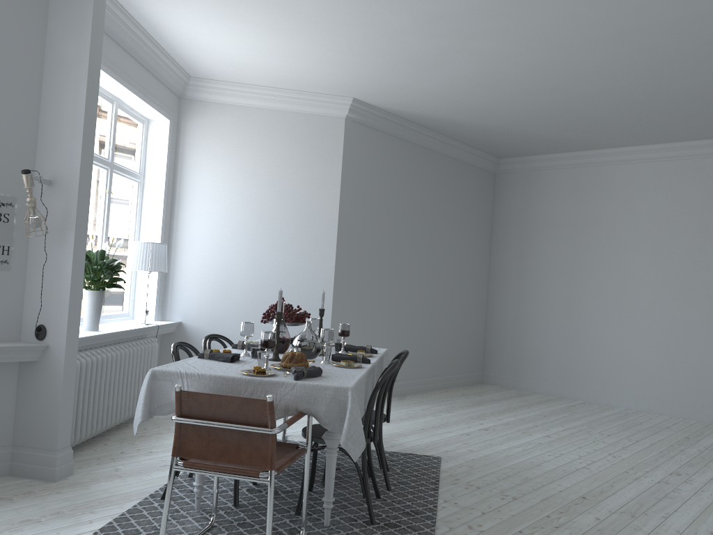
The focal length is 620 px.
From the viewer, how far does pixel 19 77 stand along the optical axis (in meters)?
3.85

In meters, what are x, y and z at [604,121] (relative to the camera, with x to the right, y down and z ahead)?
(2.78, -1.63, 6.90)

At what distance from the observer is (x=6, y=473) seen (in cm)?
384

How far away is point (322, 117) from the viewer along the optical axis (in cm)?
673

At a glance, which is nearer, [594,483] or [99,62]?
[99,62]

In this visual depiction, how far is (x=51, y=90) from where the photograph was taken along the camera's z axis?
3934 millimetres

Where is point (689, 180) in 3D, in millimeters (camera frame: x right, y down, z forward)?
(4087, -1063, 7574)

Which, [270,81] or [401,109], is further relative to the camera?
[401,109]

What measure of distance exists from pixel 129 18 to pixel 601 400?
6988mm

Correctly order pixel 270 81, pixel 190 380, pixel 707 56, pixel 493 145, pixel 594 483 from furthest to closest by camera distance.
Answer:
pixel 493 145 > pixel 270 81 > pixel 707 56 > pixel 594 483 > pixel 190 380

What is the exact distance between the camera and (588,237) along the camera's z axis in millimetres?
8343

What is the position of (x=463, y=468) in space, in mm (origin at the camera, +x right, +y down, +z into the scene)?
(813, 1529, 4699)

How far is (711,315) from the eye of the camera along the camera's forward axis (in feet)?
24.0

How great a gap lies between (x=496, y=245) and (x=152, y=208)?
5.13 metres

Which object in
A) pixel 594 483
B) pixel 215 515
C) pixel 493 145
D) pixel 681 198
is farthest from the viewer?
pixel 493 145

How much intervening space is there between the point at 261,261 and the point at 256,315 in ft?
1.88

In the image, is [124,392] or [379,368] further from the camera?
[124,392]

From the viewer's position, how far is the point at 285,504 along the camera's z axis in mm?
3686

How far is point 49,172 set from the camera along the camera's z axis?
391 centimetres

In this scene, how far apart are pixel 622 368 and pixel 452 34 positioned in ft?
16.9

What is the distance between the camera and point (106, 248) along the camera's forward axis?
16.5 feet

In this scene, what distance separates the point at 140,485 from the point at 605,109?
18.4 ft

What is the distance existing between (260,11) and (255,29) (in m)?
0.36
